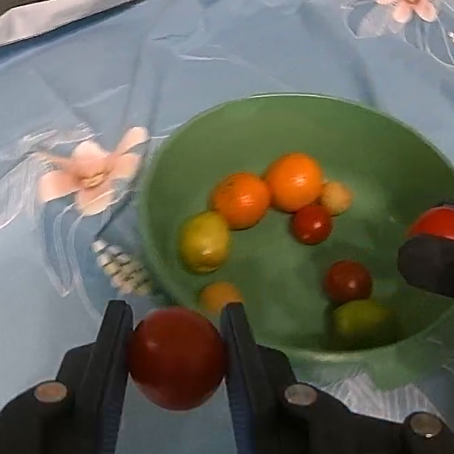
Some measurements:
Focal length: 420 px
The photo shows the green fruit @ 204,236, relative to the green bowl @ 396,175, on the left.
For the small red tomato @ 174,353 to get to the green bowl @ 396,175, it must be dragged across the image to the right.
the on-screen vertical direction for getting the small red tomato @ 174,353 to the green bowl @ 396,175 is up
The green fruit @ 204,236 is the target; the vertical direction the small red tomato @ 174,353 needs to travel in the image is up.
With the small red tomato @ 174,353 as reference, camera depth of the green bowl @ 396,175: farther.
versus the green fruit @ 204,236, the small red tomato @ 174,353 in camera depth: closer
